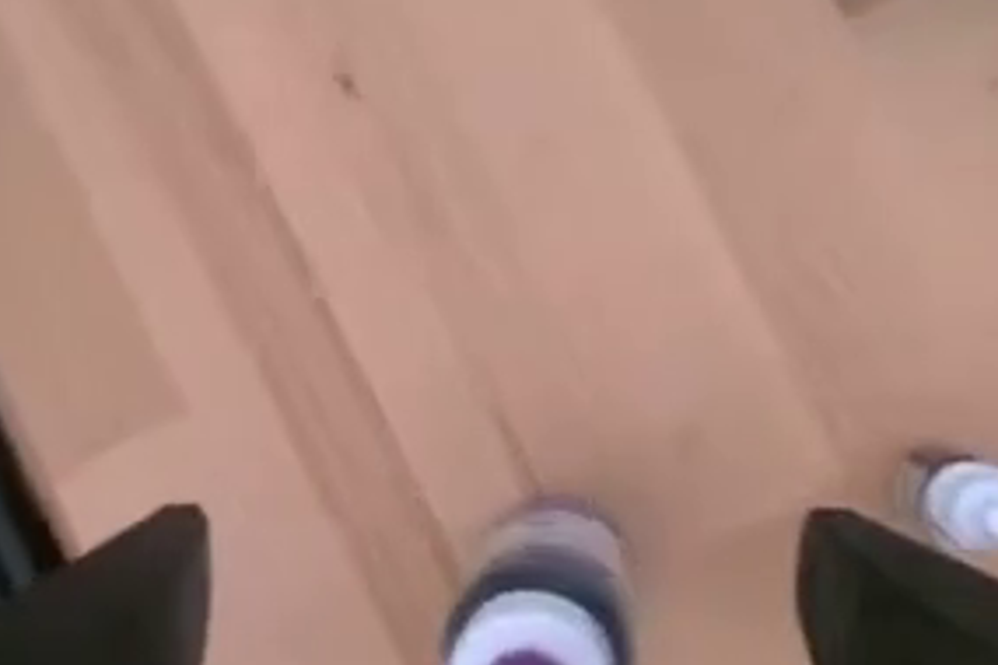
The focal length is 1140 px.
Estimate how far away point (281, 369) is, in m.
0.293
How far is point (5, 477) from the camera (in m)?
0.308
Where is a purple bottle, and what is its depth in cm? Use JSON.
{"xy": [537, 649], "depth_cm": 18.7}
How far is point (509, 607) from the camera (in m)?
0.194
